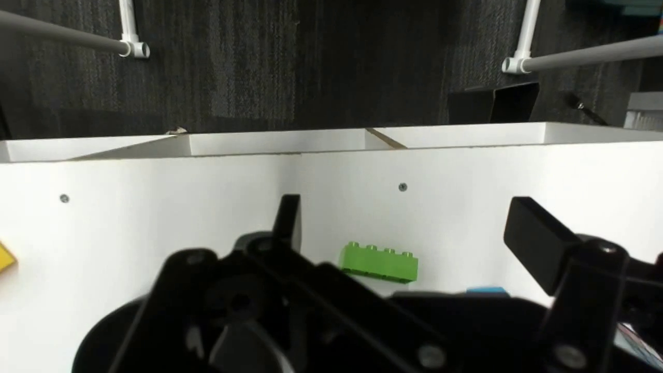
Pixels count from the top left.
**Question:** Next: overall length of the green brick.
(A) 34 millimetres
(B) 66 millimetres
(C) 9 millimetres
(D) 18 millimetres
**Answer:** B

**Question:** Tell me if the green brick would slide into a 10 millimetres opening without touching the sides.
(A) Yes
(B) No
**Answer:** B

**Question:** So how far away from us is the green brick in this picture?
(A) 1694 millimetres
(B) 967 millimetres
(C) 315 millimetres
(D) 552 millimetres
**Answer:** C

